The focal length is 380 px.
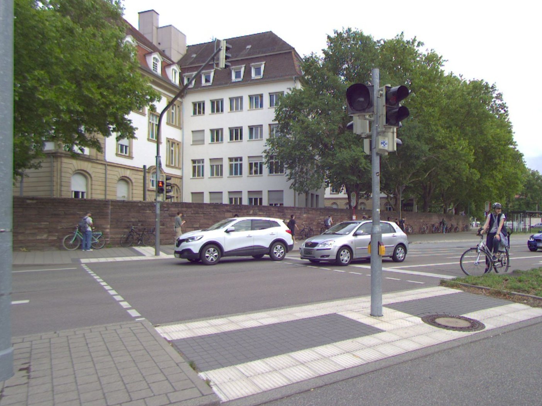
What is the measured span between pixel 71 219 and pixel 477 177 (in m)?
33.9

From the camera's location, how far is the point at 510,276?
7.71m

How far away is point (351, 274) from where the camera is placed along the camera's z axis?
9.23 meters

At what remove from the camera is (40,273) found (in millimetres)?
10354

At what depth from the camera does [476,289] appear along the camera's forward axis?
22.7ft

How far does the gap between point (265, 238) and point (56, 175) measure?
2219cm

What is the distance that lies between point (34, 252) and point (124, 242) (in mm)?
4228

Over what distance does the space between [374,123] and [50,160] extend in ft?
97.2

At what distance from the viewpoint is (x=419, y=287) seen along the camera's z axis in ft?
23.3

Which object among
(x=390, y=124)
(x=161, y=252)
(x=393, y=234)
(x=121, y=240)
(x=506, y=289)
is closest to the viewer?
(x=390, y=124)

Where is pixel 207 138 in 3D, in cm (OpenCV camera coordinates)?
(-690, -671, 4187)

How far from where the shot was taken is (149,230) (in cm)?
1961

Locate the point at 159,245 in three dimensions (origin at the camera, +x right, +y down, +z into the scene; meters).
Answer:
(-5.44, 2.03, 18.79)

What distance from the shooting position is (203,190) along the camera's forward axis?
4176 cm

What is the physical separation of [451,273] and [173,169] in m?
36.8

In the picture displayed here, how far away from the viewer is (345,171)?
26090 mm

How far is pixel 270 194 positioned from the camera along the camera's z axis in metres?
39.0

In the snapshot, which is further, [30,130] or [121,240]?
[121,240]

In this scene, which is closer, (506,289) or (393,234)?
(506,289)

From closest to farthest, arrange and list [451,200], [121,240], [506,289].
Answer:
1. [506,289]
2. [121,240]
3. [451,200]

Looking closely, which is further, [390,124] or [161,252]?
[161,252]

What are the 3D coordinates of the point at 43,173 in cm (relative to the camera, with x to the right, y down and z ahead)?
(-1706, -209, 2937)

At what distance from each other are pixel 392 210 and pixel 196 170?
23534mm
